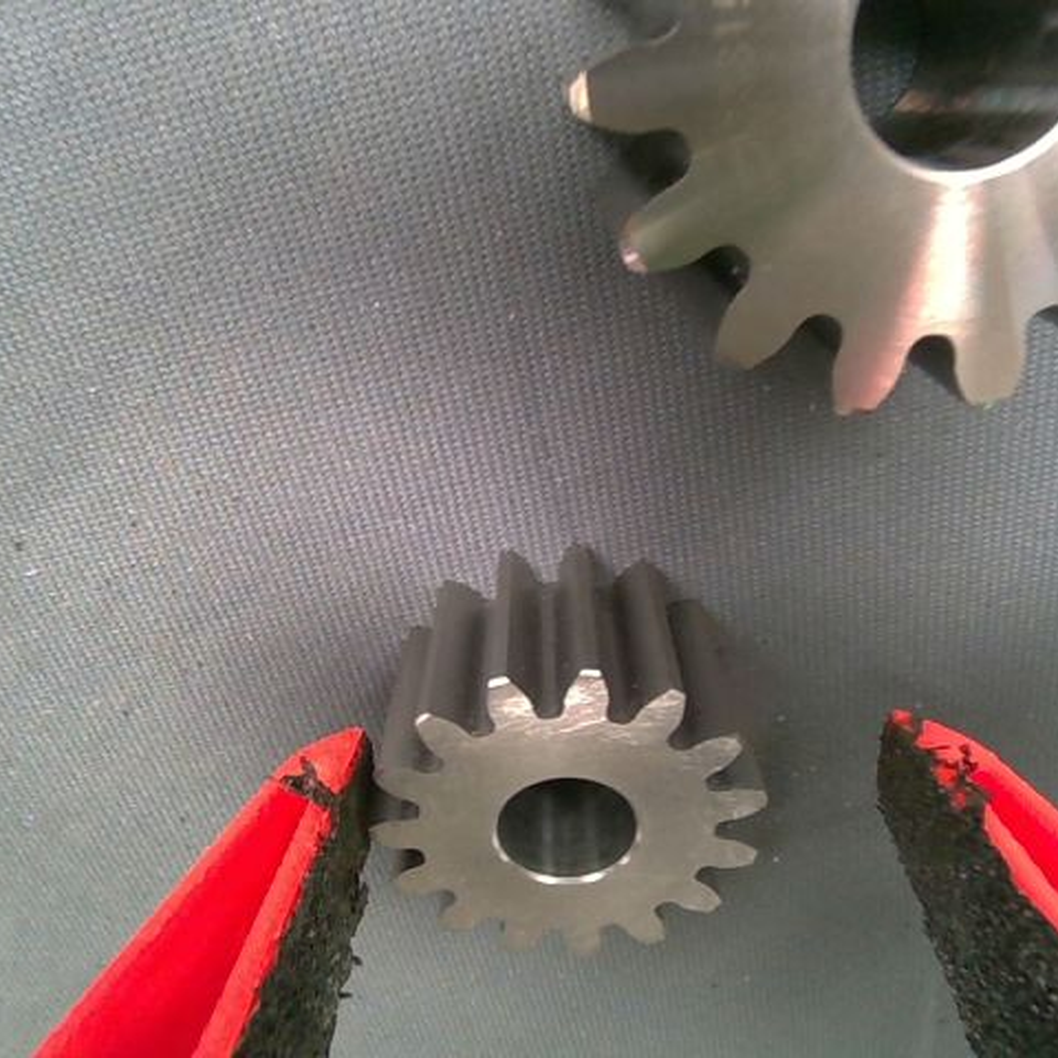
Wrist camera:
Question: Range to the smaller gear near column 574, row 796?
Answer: 9.4 cm

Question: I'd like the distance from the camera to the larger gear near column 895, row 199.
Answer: 5.8 cm

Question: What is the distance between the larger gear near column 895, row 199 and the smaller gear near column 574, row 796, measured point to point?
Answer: 6.8 cm

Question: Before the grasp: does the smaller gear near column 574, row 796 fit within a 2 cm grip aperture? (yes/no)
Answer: No

